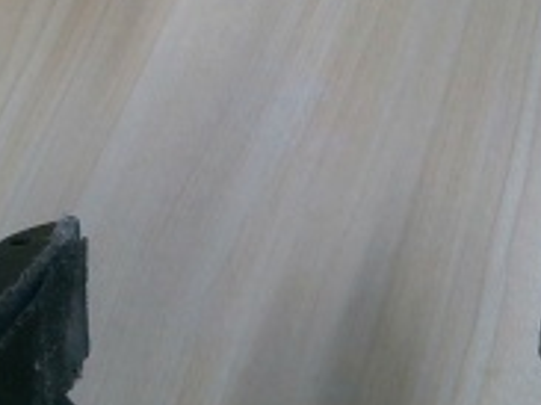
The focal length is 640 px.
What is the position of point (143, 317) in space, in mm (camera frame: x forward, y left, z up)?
(158, 32, -29)

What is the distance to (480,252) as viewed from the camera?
0.162 metres

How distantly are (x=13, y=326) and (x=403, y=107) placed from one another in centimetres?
13.0

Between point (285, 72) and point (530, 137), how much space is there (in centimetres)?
6.9

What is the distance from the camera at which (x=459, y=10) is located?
18.8cm

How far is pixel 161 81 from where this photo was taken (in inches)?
7.15

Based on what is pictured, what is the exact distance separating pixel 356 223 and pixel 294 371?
0.041m

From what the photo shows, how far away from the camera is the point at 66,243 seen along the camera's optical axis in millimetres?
88

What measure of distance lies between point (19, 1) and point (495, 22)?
14.0 centimetres

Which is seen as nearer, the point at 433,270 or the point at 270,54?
the point at 433,270

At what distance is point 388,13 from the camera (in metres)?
0.188

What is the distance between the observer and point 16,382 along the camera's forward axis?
73 mm

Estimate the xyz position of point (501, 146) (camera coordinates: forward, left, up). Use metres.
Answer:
(0.172, -0.061, 0.015)

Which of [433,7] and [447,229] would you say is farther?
[433,7]

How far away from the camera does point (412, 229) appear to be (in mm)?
165

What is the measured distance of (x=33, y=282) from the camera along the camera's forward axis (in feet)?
0.258

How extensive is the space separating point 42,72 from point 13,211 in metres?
0.042

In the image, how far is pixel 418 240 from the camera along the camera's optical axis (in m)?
0.163

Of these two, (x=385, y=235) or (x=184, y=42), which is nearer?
(x=385, y=235)

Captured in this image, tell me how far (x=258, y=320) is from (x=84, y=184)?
59 millimetres

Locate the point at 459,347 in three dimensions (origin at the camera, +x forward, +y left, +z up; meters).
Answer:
(0.154, -0.045, -0.035)
